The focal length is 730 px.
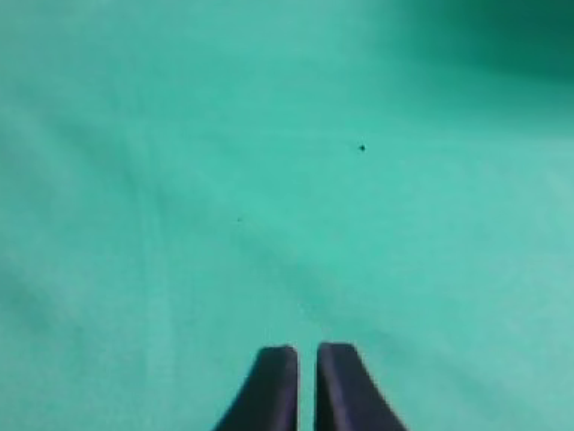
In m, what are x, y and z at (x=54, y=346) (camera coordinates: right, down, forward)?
(-0.088, 0.050, 0.283)

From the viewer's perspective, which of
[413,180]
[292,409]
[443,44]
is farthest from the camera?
[443,44]

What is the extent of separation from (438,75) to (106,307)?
0.812 feet

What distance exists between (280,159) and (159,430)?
0.16 metres

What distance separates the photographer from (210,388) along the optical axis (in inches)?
10.54

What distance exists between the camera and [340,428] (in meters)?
0.09

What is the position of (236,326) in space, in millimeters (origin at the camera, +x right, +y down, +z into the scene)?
(-20, 44, 290)

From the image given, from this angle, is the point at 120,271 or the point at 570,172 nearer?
the point at 120,271

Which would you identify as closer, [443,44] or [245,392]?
[245,392]

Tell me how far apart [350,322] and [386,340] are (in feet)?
0.05

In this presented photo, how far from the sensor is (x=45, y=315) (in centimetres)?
29.4

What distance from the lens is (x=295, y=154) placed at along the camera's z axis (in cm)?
37.8

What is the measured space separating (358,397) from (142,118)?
1.074 feet

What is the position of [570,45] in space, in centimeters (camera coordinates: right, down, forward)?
(18.1, -10.9, 47.0)

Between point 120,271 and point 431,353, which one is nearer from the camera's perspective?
point 431,353

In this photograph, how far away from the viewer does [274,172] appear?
1.201 feet

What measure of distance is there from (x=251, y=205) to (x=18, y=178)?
116mm

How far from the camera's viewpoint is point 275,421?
9.1 centimetres

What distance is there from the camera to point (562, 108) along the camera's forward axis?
16.22 inches

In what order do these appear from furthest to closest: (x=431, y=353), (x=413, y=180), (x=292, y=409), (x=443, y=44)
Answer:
(x=443, y=44) > (x=413, y=180) > (x=431, y=353) > (x=292, y=409)

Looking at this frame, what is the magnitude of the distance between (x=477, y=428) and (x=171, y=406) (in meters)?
0.11

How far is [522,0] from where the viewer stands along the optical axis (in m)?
0.52

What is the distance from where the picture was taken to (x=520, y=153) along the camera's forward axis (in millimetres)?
378
